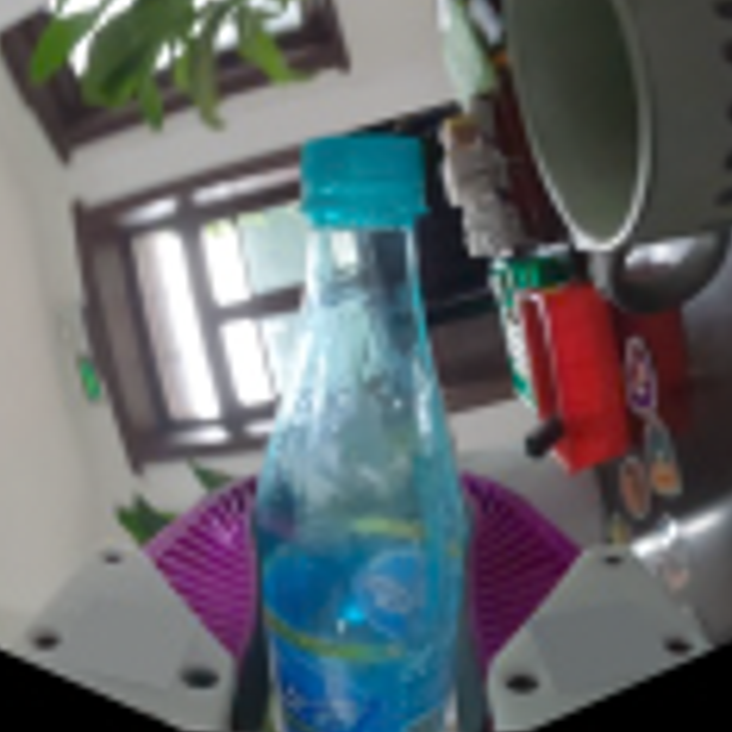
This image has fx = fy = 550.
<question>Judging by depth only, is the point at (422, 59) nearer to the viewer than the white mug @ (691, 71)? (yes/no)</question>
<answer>no</answer>
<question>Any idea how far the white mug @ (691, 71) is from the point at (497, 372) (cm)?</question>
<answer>359.5</answer>
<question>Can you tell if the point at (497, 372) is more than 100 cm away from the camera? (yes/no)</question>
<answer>yes</answer>
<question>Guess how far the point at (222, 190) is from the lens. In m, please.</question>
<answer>3.404</answer>
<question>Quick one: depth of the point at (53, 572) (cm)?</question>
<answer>300.8</answer>
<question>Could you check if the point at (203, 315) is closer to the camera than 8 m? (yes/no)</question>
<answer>yes</answer>
